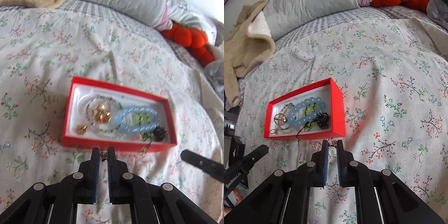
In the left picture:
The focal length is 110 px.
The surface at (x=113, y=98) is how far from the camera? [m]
~0.208 m
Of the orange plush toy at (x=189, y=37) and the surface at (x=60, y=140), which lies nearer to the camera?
The surface at (x=60, y=140)
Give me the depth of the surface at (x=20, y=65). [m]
~0.196 m
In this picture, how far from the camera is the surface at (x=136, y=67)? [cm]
~35.8 cm
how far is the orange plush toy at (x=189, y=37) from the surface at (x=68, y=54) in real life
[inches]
~28.5 in
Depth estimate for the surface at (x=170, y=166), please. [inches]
~9.0 in
